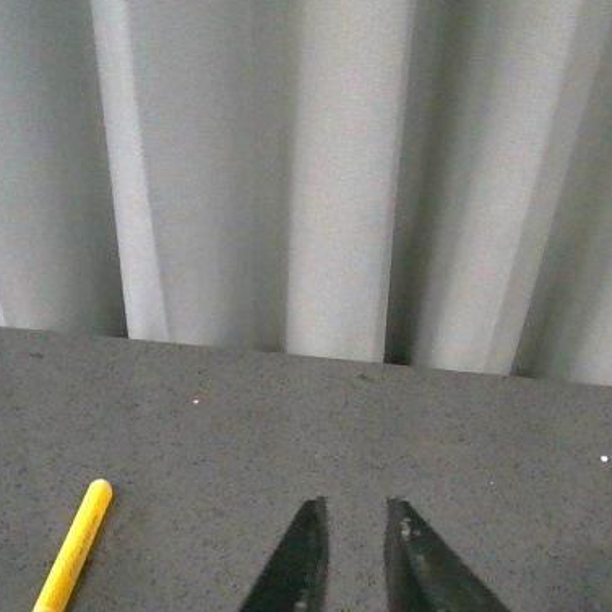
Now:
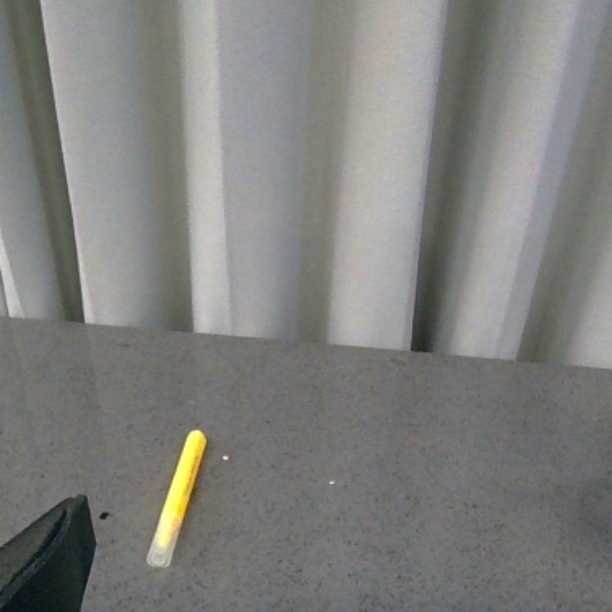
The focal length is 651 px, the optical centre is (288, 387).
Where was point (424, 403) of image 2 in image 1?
[394, 436]
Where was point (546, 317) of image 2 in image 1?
[546, 323]
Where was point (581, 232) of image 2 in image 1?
[593, 223]
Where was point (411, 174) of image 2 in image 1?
[381, 151]
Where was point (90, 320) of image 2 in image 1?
[3, 322]
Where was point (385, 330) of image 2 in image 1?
[353, 337]
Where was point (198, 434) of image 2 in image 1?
[103, 484]
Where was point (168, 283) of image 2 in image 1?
[95, 279]
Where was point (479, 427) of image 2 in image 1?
[460, 470]
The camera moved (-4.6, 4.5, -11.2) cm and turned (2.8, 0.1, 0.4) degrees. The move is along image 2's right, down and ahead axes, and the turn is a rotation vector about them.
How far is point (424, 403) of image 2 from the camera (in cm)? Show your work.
Same point in image 1: (394, 436)
Lens distortion: small
Without the rotation = (394, 436) rotated by (-2.8, -0.1, -0.4) degrees = (394, 467)
Parallax in y = 467 - 403 = 64 px
Pixels from centre = 467 - 387 = 80 px
Depth = (focal length * move down - pixels from centre * move ahead) / parallax = (651 * 4.5 - 80 * (-11.2)) / 64 = (2929.5 - (-896)) / 64 = 3825.5 / 64 = 59.8 cm
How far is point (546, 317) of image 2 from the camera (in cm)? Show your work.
Same point in image 1: (546, 323)
Lens distortion: small
Without the rotation = (546, 323) rotated by (-2.8, -0.1, -0.4) degrees = (543, 353)
Parallax in y = 353 - 317 = 36 px
Pixels from centre = 353 - 387 = -34 px
Depth = (focal length * move down - pixels from centre * move ahead) / parallax = (651 * 4.5 - (-34) * (-11.2)) / 36 = (2929.5 - 380.8) / 36 = 2548.7 / 36 = 70.8 cm
